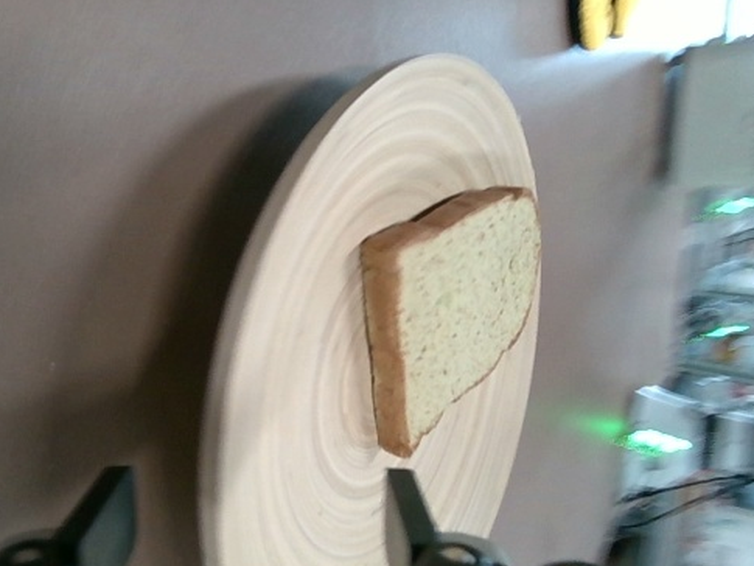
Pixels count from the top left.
Input: Measure the sideways offset of the plate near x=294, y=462 from the jaws. Reply in plain English.
Output: Best guess: 0.4 inches to the right.
Input: So how far away from us is the plate in this picture? Reply in plain English.
Output: I'd say 9.8 inches.
